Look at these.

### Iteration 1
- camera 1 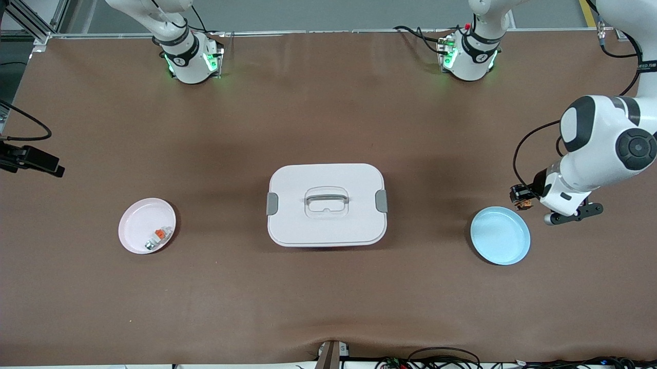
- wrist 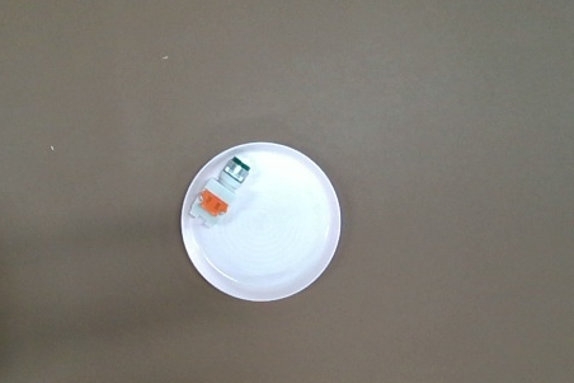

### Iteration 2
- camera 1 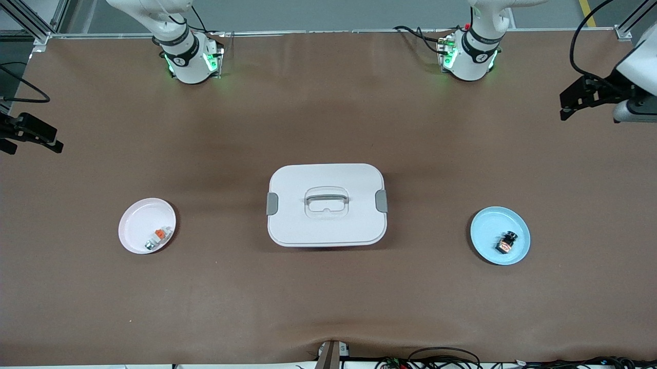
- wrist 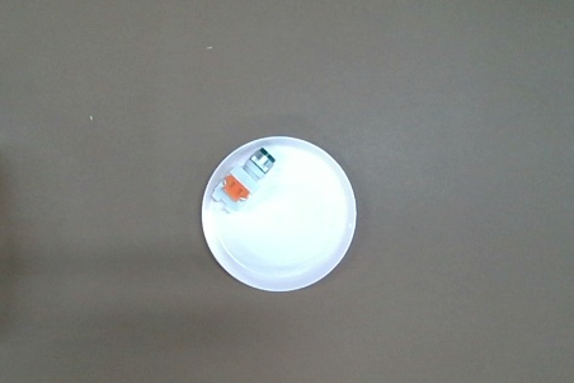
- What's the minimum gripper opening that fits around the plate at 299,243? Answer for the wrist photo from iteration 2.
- 19 centimetres.
